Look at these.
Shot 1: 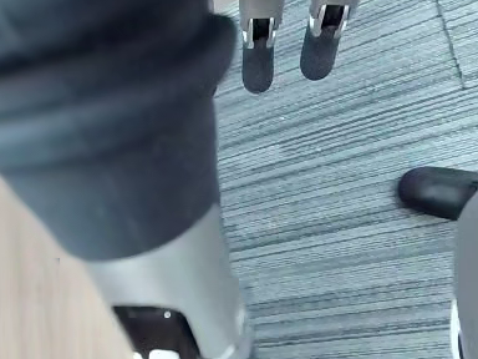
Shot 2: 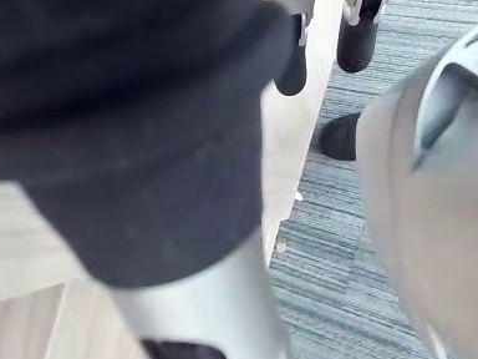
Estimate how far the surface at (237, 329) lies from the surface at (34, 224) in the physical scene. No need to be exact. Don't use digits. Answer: eleven centimetres
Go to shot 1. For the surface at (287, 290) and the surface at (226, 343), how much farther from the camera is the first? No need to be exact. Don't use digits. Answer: fifty-four centimetres
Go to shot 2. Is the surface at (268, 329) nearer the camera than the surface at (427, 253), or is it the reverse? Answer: the surface at (268, 329)
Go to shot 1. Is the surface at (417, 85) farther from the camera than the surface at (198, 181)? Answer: yes
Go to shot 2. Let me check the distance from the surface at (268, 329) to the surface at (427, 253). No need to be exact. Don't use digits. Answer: eight centimetres
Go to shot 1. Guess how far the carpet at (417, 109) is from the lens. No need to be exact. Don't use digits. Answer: fifty-seven centimetres
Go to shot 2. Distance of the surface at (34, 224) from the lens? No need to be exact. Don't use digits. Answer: fourteen centimetres
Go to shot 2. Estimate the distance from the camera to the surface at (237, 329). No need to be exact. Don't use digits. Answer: seven centimetres
